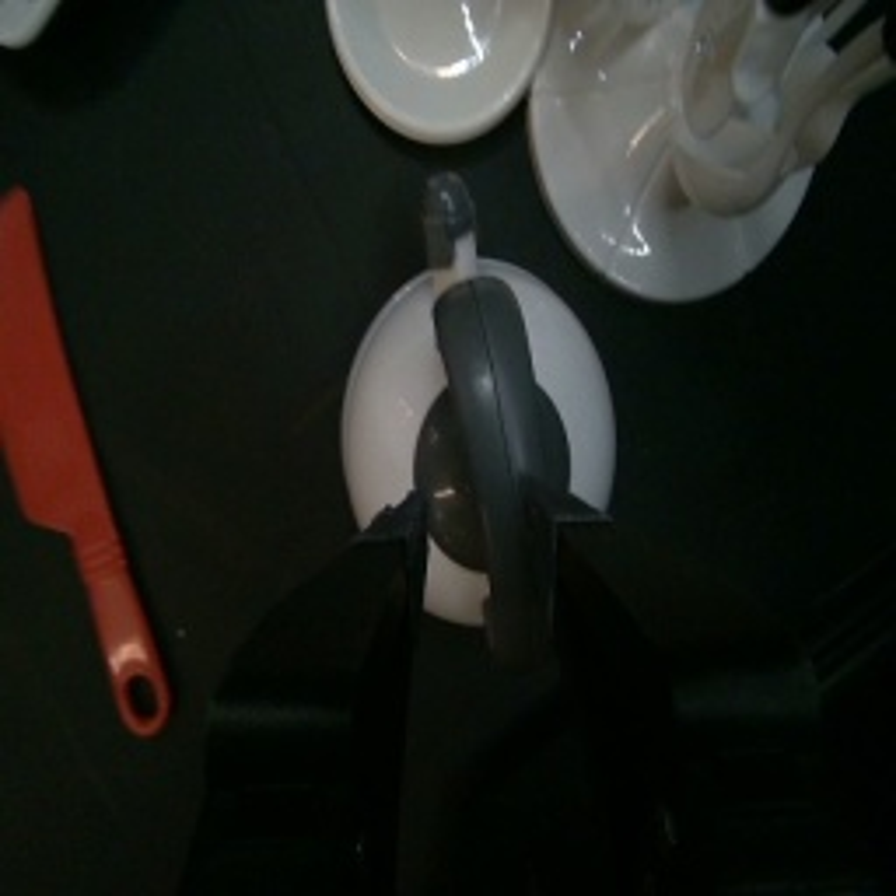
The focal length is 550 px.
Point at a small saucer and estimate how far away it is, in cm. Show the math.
Pixel: (439, 43)
Edge pixels: (344, 73), (530, 73)
Apparent size = 530 - 344 = 186 px
Actual size ~ 7.4 cm
Distance from the camera = focal length * actual size / apparent size = 550 * 7.4 / 186 = 21.9 cm
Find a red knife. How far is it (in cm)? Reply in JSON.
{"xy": [82, 456], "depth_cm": 23.9}
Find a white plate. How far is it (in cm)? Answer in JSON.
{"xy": [603, 169], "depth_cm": 22.1}
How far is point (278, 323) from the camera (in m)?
0.236
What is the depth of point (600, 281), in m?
0.231
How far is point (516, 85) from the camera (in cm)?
21.7
